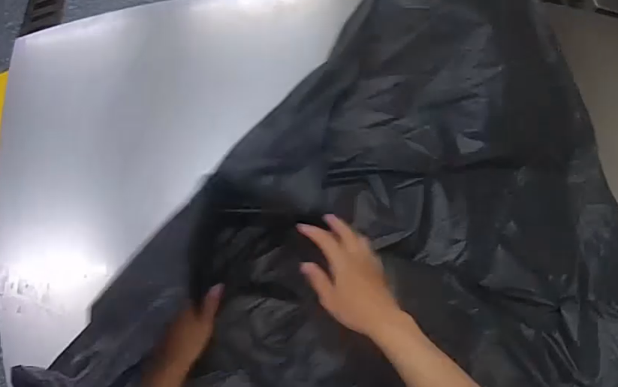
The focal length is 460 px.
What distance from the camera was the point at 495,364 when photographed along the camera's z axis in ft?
2.070

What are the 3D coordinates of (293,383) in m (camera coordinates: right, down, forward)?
(-0.026, 0.267, 0.617)

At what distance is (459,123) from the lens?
2.269ft

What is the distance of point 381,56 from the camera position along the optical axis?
0.672m

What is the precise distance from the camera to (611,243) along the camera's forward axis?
2.253ft

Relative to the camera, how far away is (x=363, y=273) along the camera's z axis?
55.2 centimetres

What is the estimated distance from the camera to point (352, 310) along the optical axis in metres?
0.520

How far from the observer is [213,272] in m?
0.634

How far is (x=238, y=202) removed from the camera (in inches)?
25.41

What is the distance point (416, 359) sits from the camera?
0.455 metres
